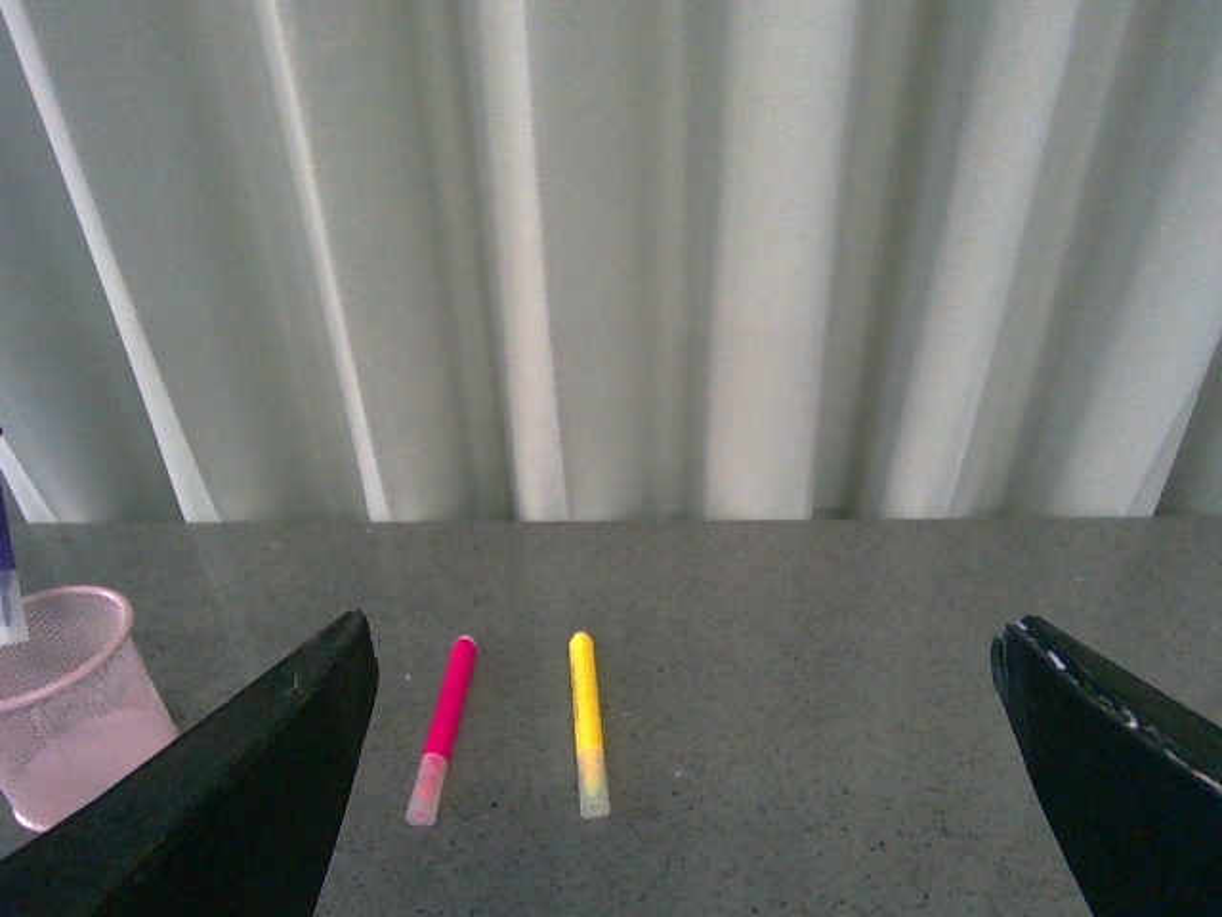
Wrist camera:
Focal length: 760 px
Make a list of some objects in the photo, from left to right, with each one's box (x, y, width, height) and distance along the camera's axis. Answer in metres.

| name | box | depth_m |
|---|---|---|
| pink mesh basket | [0, 586, 178, 245] | 0.361 |
| pink marker | [405, 634, 74, 191] | 0.426 |
| yellow marker | [569, 632, 40, 188] | 0.433 |

